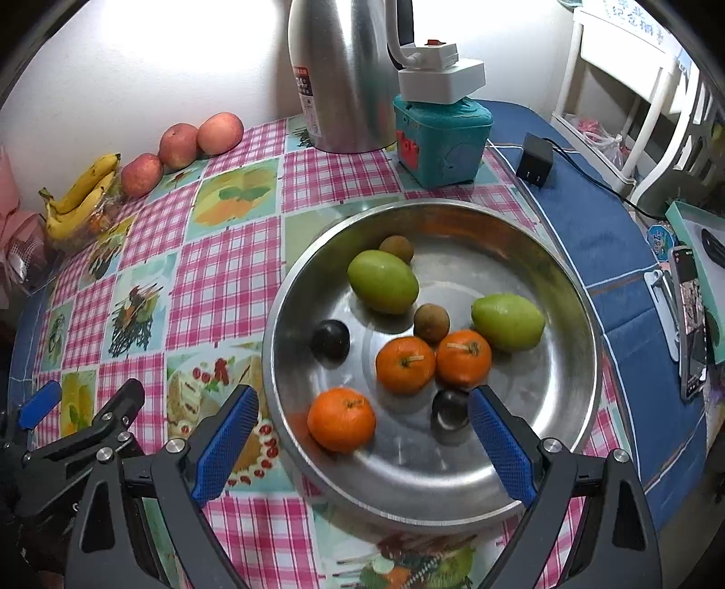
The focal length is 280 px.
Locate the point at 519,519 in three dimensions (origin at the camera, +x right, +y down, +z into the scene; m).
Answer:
(0.106, 0.140, 0.125)

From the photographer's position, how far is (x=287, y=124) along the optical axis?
0.355 metres

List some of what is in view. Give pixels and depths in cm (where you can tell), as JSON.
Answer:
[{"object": "phone", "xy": [689, 326]}, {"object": "black charger", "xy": [535, 166], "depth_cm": 23.7}, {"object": "teal box", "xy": [442, 141], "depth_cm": 20.2}, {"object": "steel basin", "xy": [567, 290], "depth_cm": 17.0}]

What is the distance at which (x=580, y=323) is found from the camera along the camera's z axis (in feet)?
0.522

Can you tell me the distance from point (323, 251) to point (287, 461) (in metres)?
0.152

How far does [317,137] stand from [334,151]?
0.029 m

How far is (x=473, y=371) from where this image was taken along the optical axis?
154 millimetres

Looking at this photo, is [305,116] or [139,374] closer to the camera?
[139,374]

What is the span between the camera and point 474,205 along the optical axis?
202 millimetres

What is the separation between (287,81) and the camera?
1.035 ft

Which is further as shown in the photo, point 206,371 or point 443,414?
point 206,371

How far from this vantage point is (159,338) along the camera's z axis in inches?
8.45

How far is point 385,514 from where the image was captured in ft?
0.397

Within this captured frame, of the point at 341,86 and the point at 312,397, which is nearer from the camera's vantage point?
the point at 312,397

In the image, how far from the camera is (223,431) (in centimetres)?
7.7

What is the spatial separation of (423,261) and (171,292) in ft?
0.799

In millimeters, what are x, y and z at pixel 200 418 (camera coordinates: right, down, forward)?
(-127, 85, 182)
